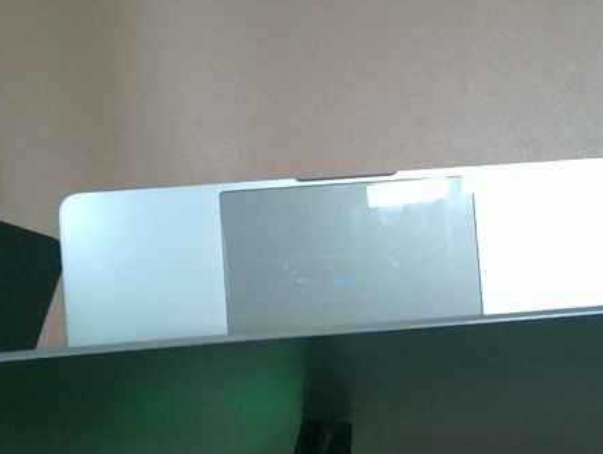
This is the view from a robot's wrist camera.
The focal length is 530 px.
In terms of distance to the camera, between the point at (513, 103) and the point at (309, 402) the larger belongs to the point at (513, 103).
